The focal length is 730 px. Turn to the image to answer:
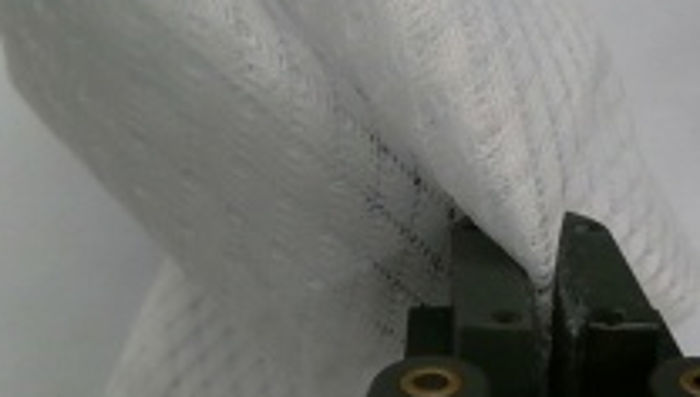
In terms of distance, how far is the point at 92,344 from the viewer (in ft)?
0.573

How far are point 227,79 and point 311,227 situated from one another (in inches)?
1.21

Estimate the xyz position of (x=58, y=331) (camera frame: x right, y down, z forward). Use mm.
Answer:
(-66, 31, 175)

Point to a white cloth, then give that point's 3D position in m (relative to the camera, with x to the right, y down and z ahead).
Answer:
[294, 109], at (-0.007, -0.013, 0.109)

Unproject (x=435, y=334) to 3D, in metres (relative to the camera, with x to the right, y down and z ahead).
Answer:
(0.011, 0.017, 0.092)

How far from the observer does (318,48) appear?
0.366 feet

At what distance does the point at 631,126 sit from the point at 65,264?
168 mm

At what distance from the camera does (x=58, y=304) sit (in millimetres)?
179

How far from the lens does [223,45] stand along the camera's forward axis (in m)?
0.105

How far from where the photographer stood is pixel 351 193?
12.0cm

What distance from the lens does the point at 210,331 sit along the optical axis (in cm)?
17.7

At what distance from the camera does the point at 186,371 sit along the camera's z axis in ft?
0.565

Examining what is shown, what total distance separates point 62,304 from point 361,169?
0.318 ft

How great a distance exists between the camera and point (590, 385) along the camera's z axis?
0.252ft

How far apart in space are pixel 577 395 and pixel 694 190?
0.167 m

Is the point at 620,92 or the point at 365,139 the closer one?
the point at 365,139
